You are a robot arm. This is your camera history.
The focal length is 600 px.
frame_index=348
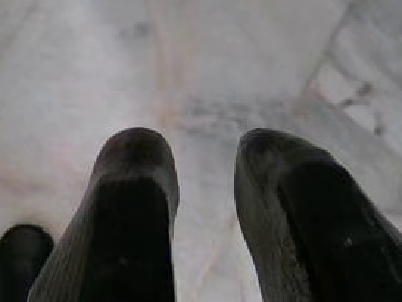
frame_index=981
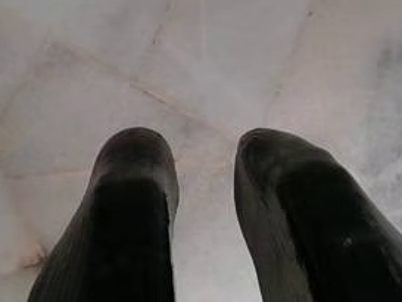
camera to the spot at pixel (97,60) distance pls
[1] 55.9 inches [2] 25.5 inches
[2]
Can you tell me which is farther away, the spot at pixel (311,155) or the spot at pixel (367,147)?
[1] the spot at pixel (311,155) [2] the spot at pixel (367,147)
[2]
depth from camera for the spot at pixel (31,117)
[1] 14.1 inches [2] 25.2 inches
[2]
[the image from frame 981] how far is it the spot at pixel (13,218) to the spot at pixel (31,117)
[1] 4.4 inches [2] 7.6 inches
[1]
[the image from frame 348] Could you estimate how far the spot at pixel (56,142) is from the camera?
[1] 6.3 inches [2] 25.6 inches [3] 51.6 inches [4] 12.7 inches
[2]
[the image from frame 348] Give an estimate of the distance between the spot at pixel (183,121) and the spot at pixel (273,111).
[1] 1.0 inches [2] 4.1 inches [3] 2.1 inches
[2]
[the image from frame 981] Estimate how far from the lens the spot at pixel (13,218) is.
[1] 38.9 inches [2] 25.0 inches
[2]
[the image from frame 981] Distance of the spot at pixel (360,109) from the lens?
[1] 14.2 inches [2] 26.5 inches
[2]
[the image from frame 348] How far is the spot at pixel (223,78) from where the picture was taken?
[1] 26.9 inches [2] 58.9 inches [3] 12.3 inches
[1]
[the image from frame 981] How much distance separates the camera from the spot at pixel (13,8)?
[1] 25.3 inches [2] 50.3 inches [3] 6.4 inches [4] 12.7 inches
[1]
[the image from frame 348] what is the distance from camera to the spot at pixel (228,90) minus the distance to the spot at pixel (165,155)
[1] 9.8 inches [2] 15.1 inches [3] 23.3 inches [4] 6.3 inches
[3]
